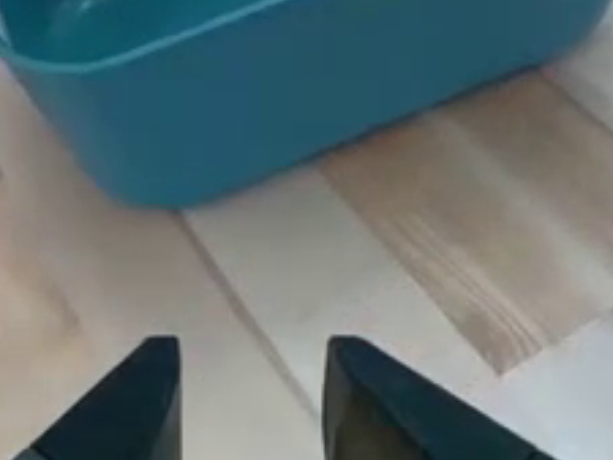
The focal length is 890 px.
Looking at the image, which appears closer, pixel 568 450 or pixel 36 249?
pixel 568 450

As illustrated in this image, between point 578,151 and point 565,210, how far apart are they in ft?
0.07

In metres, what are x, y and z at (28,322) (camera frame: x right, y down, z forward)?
(-0.083, 0.027, 0.254)

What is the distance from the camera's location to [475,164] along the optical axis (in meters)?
0.28

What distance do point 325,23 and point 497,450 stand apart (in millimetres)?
159

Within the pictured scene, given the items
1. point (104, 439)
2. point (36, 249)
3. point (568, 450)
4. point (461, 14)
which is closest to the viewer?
point (104, 439)

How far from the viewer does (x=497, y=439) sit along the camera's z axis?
0.08 metres

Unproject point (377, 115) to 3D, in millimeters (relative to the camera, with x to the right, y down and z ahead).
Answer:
(20, -34, 271)

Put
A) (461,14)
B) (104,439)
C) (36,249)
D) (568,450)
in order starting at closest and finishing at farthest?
(104,439), (568,450), (461,14), (36,249)

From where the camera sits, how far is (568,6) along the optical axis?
0.882 feet

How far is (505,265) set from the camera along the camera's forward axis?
25.6 cm

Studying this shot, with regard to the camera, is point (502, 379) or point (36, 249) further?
point (36, 249)

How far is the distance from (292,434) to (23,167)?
0.13 metres

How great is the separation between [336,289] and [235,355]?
0.03 m

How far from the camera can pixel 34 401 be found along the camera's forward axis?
23.9 centimetres

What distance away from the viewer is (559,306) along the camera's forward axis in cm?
24.8

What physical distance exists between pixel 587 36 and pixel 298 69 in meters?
0.11

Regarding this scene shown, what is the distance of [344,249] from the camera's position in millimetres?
263

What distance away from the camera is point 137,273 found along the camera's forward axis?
0.26 m

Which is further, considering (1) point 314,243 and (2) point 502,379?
(1) point 314,243

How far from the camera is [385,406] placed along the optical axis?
0.09 metres

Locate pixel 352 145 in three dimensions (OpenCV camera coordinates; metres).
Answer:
(0.013, -0.027, 0.285)

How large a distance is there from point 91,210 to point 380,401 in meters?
0.21
